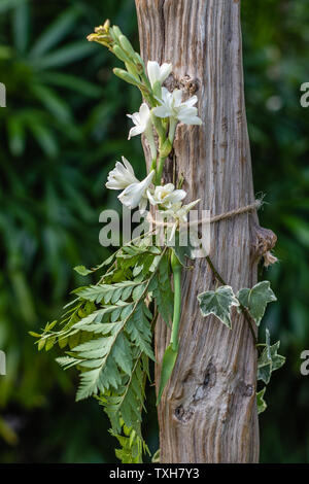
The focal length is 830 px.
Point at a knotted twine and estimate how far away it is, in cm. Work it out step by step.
Position in the image: (219, 218)
Opposite edges: (149, 212), (277, 258)
Size in the image = √((277 - 149)² + (258 - 212)²) = 136 px
True size ≈ 17.1 cm
Depth = focal length × true size / size in the image = 830 × 17.1 / 136 = 104.4 cm
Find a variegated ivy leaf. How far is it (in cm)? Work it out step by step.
Position in the image: (269, 360)
Opposite edges: (264, 382), (268, 331)
Size in the image = √((268 - 264)² + (382 - 331)²) = 51 px
True size ≈ 6.7 cm
Depth = focal length × true size / size in the image = 830 × 6.7 / 51 = 109.0 cm
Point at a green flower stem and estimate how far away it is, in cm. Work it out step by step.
Position in the image: (176, 301)
Opposite edges: (174, 253), (175, 350)
Size in the image = √((175 - 174)² + (350 - 253)²) = 97 px
True size ≈ 11.5 cm
Depth = focal length × true size / size in the image = 830 × 11.5 / 97 = 98.4 cm
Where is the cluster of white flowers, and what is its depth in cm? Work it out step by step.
Position in the image: (145, 127)
Opposite edges: (141, 211), (168, 65)
Size in the image = √((168 - 141)² + (211 - 65)²) = 148 px
True size ≈ 17.3 cm
Depth = focal length × true size / size in the image = 830 × 17.3 / 148 = 97.0 cm
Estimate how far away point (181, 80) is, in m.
0.99
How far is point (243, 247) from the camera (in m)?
1.02
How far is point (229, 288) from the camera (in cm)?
98.2
